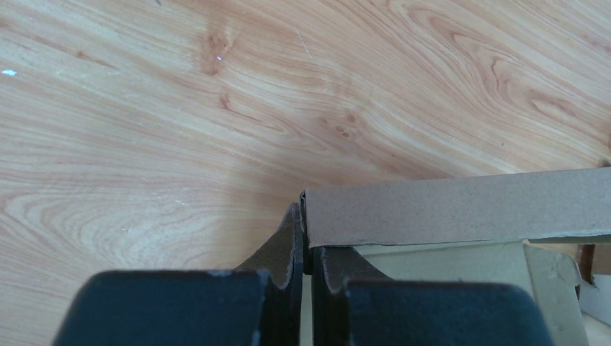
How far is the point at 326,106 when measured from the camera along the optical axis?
0.645ft

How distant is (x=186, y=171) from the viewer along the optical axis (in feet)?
0.558

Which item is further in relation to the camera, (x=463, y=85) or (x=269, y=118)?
(x=463, y=85)

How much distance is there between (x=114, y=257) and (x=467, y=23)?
0.281 metres

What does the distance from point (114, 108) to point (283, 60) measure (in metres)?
0.098

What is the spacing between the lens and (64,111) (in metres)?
0.157

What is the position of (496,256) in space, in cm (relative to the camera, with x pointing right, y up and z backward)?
(10.7, -4.7, -17.8)

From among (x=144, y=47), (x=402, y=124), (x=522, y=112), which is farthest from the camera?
(x=522, y=112)

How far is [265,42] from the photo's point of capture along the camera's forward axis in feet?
0.624

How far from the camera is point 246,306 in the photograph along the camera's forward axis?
0.031 metres

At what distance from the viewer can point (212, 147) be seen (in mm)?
175

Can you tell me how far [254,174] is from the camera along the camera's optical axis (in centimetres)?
18.0

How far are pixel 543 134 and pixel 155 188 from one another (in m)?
0.282

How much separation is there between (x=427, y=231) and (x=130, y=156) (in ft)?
0.493

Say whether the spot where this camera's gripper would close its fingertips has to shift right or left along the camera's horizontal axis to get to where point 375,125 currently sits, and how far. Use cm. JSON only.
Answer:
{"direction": "right", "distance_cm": 4.4}

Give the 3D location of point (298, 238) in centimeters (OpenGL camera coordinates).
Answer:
(-0.4, -2.1, -10.3)

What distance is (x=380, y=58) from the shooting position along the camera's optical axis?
21.1 cm

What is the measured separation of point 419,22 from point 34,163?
0.249 meters

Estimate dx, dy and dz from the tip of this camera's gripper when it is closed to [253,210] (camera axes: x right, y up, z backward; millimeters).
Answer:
(-31, -2, -28)

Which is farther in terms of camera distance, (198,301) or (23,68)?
(23,68)

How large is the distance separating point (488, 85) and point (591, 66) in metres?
0.117

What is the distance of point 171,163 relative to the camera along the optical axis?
0.553 feet

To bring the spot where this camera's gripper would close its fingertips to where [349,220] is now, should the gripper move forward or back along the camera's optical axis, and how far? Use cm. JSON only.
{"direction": "back", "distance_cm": 5.0}

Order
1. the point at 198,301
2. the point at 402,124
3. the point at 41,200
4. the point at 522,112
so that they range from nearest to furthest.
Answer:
the point at 198,301 < the point at 41,200 < the point at 402,124 < the point at 522,112

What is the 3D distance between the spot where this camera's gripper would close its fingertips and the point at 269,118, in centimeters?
6.7

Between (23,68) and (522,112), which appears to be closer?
(23,68)

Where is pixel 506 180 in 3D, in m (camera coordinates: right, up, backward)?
(0.065, -0.002, -0.102)
